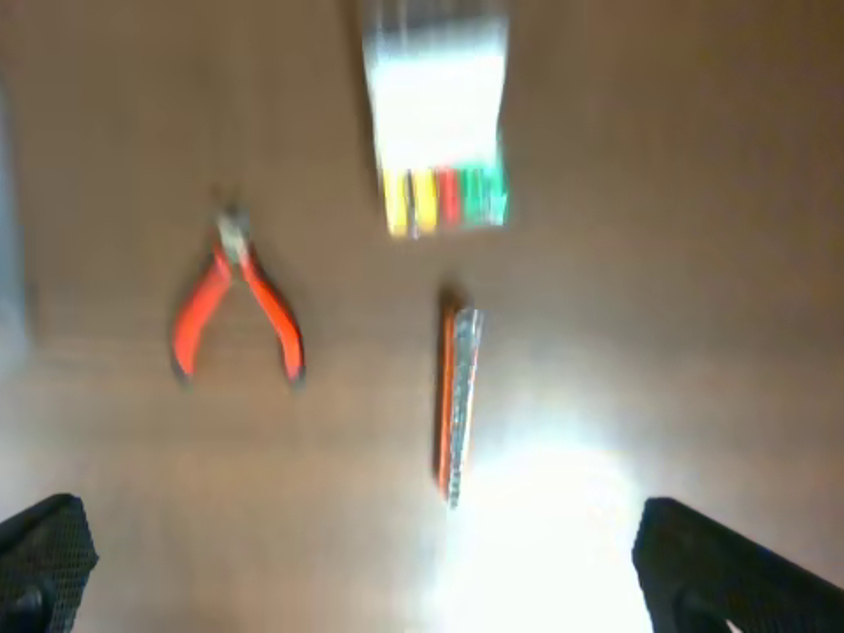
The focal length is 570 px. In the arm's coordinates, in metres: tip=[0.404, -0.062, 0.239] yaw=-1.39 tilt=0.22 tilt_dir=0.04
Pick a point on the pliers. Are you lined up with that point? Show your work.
Pliers: at (234, 262)
Spot straight below the gripper: (347, 286)
Error right in the image ≈ -0.063 m
Error up in the image ≈ 0.015 m
Image right, in the arm's axes = (cos(yaw), sin(yaw)) = (cos(-1.39), sin(-1.39)) = (0.180, -0.984)
Image up, in the arm's axes = (-sin(yaw), cos(yaw)) = (0.984, 0.180)
Move = error right * image right + error up * image up = -0.063 * (0.180, -0.984) + 0.015 * (0.984, 0.180) = (0.003, 0.065) m
Goal = tip + move = (0.404, -0.062) + (0.003, 0.065) = (0.407, 0.003) m
Distance to move = sqrt(0.003^2 + 0.065^2) = 0.065 m
Lined up (within 0.02 m)? 0.065 >= 0.02, so no
